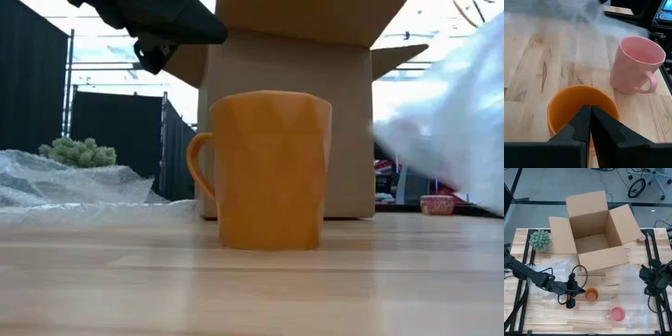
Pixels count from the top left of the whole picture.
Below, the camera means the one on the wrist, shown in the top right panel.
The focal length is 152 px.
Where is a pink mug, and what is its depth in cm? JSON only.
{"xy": [634, 66], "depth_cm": 28.0}
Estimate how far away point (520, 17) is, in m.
0.503
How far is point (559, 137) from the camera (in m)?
0.062
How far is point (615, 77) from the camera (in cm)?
33.1
